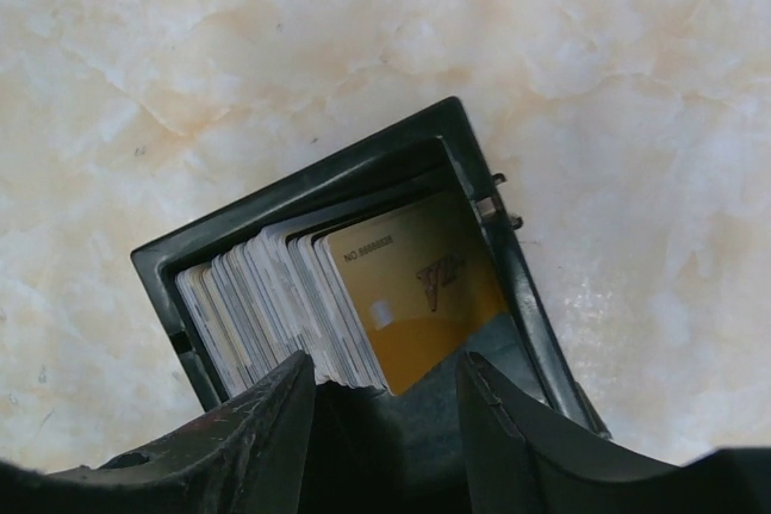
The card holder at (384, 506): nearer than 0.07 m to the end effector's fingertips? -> No.
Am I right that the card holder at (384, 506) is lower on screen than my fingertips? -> Yes.
